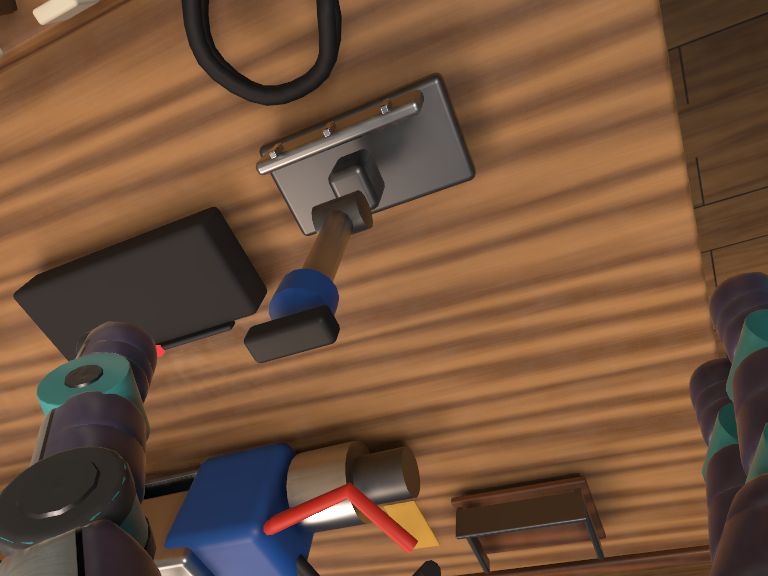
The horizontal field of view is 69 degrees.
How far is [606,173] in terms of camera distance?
2.085 feet

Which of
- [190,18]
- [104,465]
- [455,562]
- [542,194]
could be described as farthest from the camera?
[455,562]

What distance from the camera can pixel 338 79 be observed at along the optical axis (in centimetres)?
61.7

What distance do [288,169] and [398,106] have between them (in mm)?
170

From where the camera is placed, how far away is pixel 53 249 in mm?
789

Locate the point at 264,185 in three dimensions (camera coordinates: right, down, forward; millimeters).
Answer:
(-148, -127, 696)

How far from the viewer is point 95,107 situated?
66.9 cm

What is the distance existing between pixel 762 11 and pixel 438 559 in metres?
1.267

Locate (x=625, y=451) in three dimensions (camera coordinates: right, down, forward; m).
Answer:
(0.368, 0.249, 0.859)

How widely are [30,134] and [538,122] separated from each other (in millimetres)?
612

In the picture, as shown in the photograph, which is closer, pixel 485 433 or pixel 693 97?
pixel 485 433

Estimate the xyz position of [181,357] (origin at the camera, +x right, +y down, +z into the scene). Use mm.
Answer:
(-312, 107, 869)

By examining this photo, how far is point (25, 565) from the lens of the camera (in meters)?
0.066

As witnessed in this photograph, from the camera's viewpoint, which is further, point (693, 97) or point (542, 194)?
point (693, 97)

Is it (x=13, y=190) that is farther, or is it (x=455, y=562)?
(x=455, y=562)

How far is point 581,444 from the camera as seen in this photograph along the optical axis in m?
0.862

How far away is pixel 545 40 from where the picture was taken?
0.571m

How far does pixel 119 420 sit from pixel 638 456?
91.3cm

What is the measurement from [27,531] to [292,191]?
0.601m

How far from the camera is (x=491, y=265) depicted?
716mm

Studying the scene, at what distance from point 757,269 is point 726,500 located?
1.633m

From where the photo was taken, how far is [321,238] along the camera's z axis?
449mm

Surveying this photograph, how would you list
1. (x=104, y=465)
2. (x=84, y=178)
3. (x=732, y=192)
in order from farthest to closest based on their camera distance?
(x=732, y=192)
(x=84, y=178)
(x=104, y=465)
